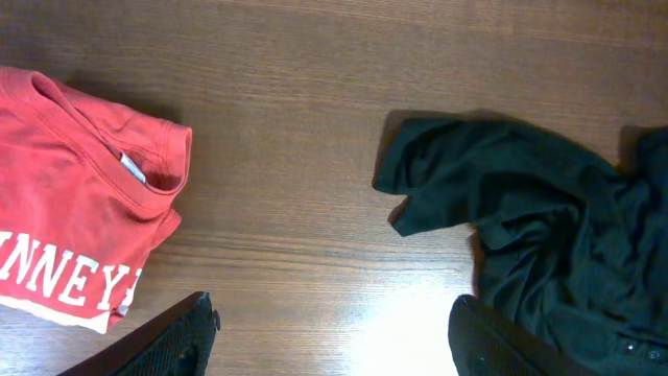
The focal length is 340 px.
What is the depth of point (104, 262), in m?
0.289
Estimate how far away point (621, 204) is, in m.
0.396
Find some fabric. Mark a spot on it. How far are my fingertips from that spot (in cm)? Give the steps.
Where the fingertips would meet: pixel (330, 311), depth ≈ 9.5 cm
Fabric: pixel (87, 218), depth ≈ 29.3 cm
Ahead = object depth − fingertip depth = 29.3 − 9.5 = 19.8 cm
Right of the fingertips ≈ -21.2 cm
Down from the fingertips ≈ -0.7 cm
Distance = √(ahead² + right² + down²) = √(19.8² + (-21.2)² + (-0.7)²) = 29.0 cm
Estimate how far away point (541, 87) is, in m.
0.395
